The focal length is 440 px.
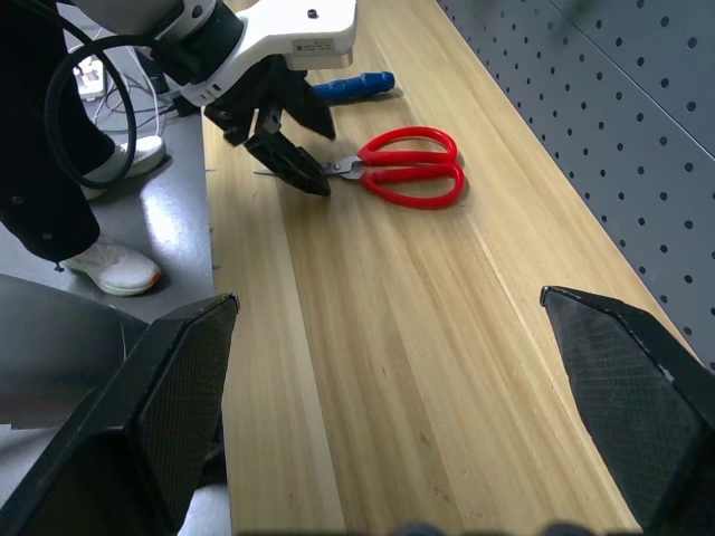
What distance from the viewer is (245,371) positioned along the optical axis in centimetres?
26.0

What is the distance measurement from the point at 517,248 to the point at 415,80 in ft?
0.71

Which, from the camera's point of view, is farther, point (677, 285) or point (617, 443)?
point (677, 285)

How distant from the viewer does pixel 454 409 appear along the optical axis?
25.0 centimetres

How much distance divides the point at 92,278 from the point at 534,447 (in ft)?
3.61

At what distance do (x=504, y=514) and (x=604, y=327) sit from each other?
7.23 inches

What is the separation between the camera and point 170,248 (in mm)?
1120

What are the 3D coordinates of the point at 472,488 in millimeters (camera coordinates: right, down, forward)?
(63, 114, 227)

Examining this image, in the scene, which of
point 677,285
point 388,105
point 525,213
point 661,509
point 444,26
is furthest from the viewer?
point 444,26

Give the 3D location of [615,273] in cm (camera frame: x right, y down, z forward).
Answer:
(18.4, 0.2, 30.3)

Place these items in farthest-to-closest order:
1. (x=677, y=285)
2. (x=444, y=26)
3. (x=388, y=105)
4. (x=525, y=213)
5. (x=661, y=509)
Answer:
1. (x=444, y=26)
2. (x=388, y=105)
3. (x=525, y=213)
4. (x=677, y=285)
5. (x=661, y=509)

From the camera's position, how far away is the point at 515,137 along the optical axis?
38.5 cm

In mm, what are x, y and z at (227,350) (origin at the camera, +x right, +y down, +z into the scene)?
(-28, 18, 99)

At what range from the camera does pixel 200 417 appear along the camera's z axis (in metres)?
0.08

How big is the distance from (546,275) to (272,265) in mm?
190

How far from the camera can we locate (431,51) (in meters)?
0.47

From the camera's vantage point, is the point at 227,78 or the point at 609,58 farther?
the point at 609,58

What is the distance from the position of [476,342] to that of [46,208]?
0.93m

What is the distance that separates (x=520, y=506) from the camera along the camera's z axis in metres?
0.22

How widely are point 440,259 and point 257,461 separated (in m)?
0.17

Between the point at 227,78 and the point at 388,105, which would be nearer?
the point at 227,78

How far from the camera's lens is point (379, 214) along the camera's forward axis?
33.2 centimetres

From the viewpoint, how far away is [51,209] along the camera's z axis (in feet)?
2.88
